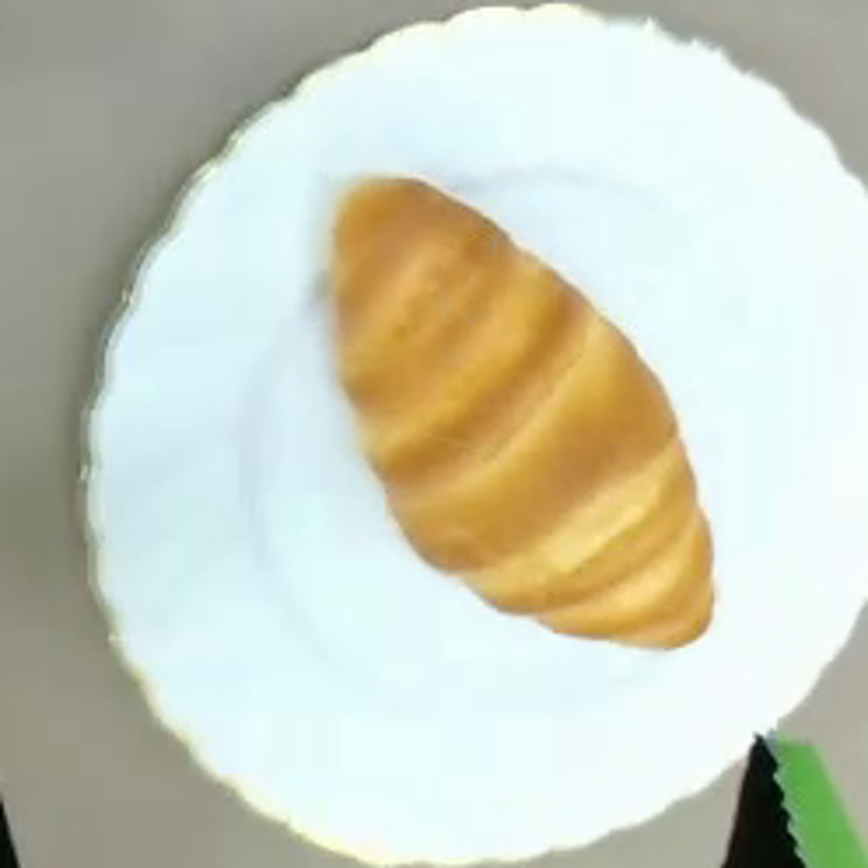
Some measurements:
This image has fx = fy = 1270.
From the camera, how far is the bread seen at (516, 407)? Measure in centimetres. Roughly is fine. around 27 cm
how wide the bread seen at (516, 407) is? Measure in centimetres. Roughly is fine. around 7 cm
